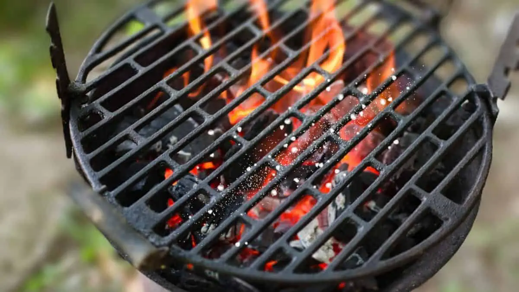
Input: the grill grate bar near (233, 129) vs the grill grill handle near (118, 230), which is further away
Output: the grill grate bar
